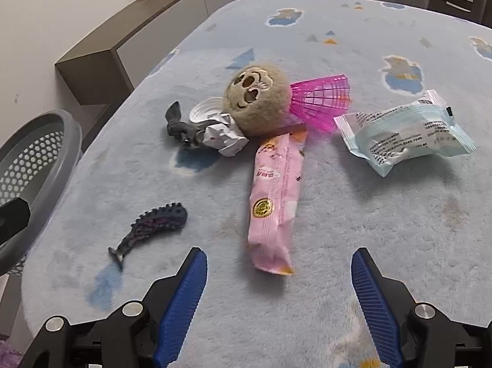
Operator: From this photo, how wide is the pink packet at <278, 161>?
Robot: Close to 33 mm.
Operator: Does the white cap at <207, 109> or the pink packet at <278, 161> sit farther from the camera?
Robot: The white cap is more distant.
